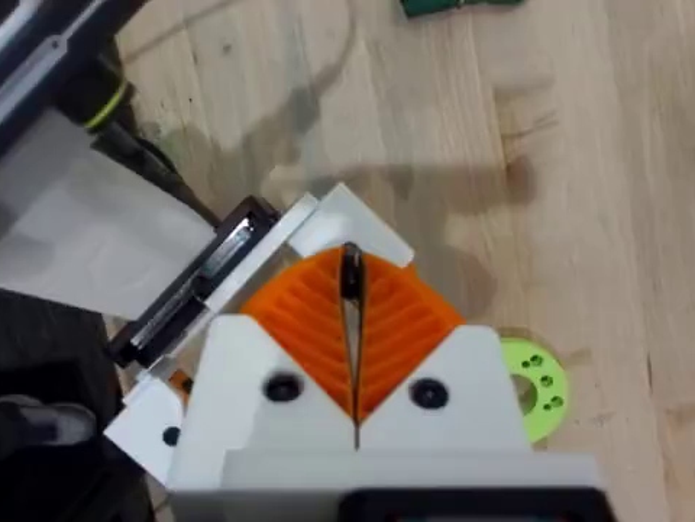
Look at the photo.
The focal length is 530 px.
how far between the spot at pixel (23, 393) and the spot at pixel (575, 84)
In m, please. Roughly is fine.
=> 1.53 m
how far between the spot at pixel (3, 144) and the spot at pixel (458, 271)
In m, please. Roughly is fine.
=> 0.35 m
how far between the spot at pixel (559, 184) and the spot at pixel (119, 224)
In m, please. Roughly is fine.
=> 0.33 m
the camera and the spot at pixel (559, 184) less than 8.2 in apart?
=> no
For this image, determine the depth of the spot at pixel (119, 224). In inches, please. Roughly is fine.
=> 8 in
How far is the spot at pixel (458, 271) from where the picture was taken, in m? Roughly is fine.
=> 0.43 m
